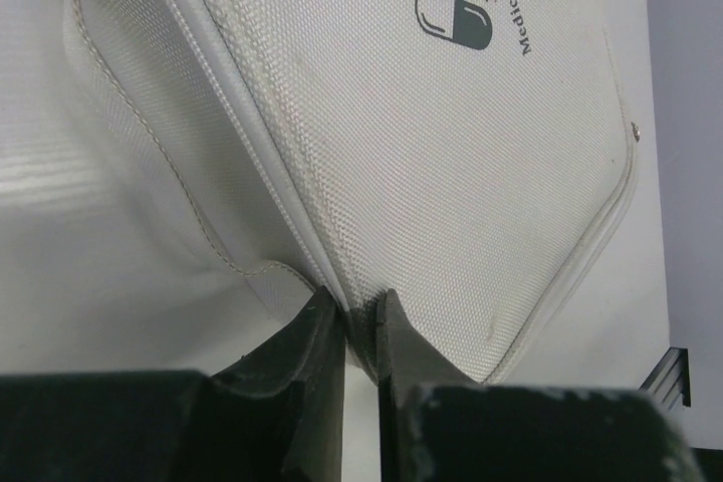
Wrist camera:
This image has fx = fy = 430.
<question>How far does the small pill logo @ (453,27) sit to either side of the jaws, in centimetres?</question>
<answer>For the small pill logo @ (453,27): 3.4 cm to the right.</answer>
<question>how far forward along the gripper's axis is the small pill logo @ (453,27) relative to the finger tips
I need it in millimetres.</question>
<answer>I'd say 77 mm.</answer>
